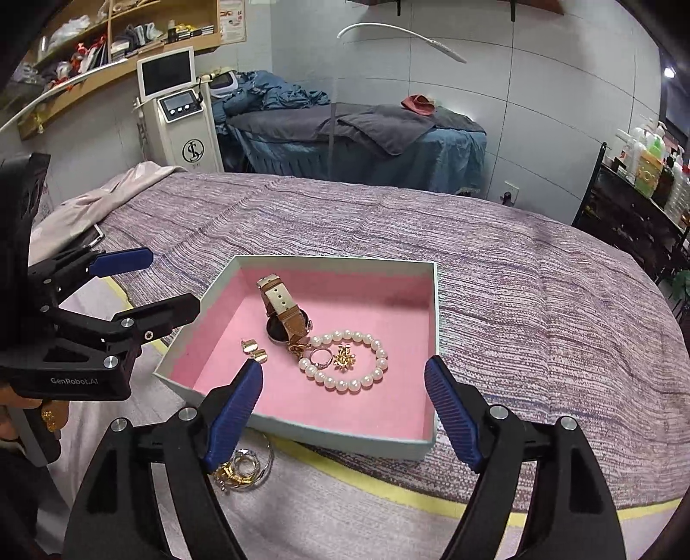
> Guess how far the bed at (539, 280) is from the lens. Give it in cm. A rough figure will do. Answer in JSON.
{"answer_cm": 24}
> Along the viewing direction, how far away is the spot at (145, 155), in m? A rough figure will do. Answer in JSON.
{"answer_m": 1.07}
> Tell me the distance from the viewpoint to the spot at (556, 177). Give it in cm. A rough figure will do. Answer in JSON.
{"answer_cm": 83}
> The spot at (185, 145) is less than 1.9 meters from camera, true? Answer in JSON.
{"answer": true}
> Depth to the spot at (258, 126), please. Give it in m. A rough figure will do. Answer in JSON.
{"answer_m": 1.25}
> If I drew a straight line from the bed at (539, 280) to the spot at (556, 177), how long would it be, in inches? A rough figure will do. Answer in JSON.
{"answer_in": 42}
